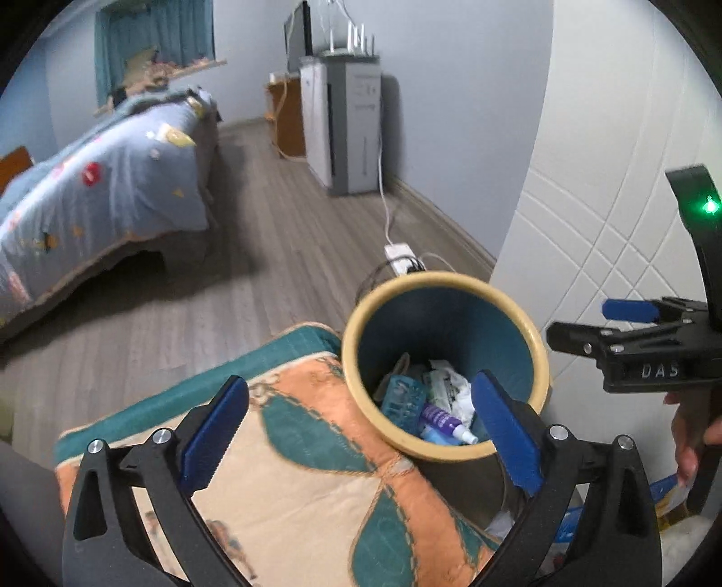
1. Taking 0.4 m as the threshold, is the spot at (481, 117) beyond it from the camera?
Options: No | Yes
Yes
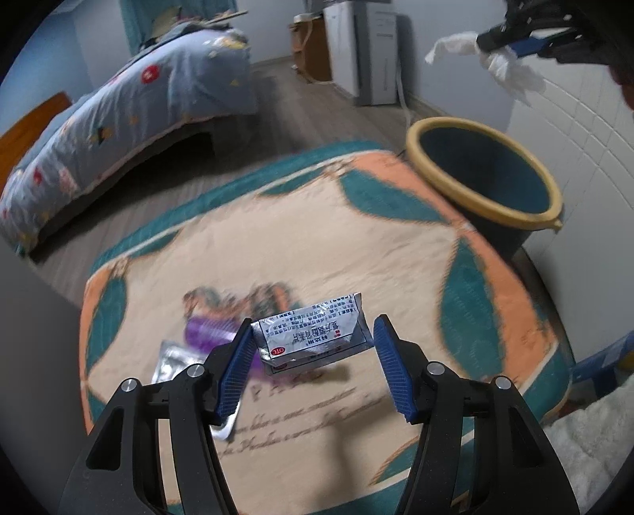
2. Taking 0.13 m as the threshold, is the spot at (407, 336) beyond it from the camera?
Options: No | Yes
Yes
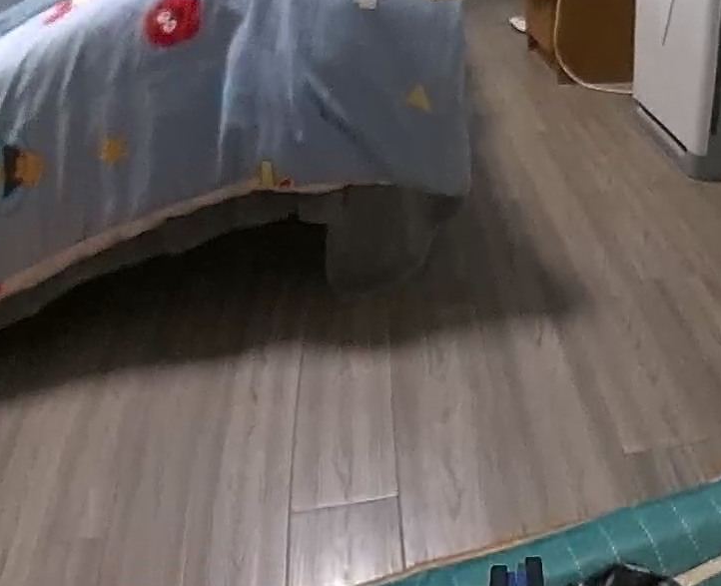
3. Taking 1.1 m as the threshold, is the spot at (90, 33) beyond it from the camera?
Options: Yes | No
No
